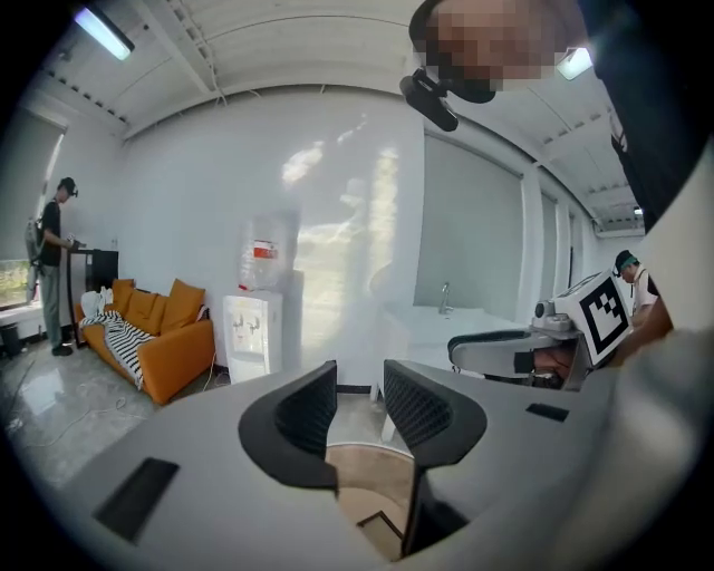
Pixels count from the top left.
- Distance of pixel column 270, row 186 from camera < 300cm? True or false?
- true
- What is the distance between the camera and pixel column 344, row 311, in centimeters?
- 124.0cm
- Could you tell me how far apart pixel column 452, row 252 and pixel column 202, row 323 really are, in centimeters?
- 220.5cm
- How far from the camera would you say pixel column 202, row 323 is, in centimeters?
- 102.9cm
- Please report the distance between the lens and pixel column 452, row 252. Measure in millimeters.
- 1408mm
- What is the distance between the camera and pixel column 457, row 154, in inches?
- 53.6in
